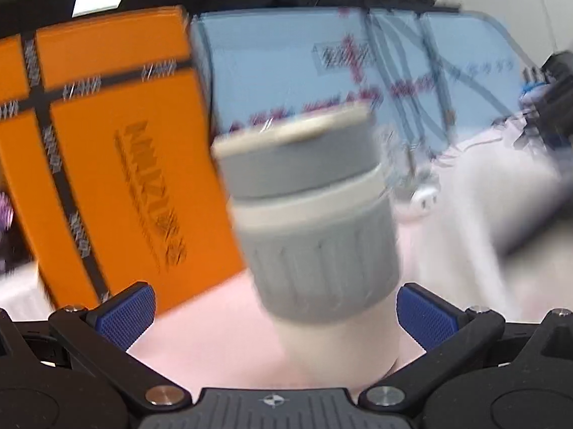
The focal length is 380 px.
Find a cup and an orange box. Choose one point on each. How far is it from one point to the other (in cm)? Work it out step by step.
Cup: pixel (311, 214), depth ≈ 15.9 cm
Orange box: pixel (96, 105), depth ≈ 30.6 cm
Difference across the image ≈ 19.8 cm
Depth difference = 30.6 − 15.9 = 14.7 cm
Distance = √(difference across the image² + depth difference²) = √(19.8² + 14.7²) = 24.7 cm
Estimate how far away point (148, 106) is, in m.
0.34
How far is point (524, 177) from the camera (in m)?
0.13
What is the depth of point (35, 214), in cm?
27.7
